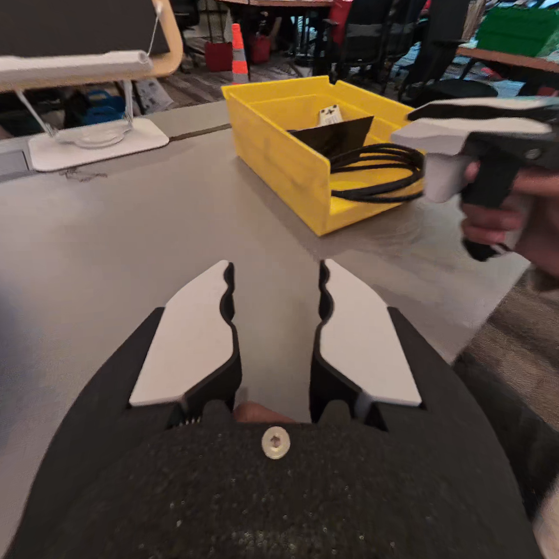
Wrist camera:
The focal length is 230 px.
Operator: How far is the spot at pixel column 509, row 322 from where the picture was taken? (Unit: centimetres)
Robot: 100.6 cm
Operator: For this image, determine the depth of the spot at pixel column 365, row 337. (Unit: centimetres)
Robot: 7.8 cm
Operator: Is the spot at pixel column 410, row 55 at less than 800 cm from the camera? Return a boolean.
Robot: true
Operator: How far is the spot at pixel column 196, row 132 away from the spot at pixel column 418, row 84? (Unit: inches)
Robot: 75.1 in
